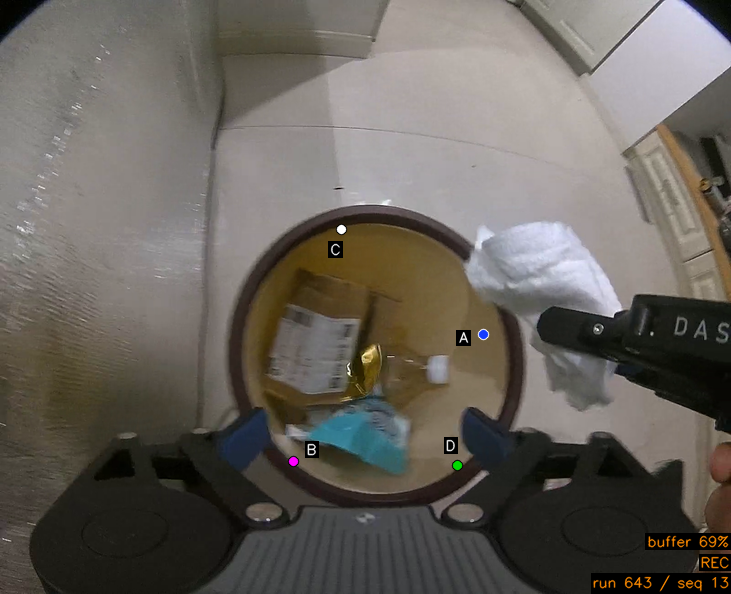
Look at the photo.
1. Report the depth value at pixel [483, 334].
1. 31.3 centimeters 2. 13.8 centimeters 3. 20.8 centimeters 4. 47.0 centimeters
1
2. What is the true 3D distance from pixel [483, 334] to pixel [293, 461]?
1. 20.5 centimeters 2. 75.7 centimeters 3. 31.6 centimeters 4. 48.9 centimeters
1
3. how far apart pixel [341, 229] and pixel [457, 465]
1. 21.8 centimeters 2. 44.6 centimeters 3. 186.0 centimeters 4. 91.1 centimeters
1
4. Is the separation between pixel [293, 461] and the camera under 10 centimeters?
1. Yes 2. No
2
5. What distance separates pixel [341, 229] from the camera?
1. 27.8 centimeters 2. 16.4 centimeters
1
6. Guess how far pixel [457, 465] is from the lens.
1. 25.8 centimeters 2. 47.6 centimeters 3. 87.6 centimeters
1
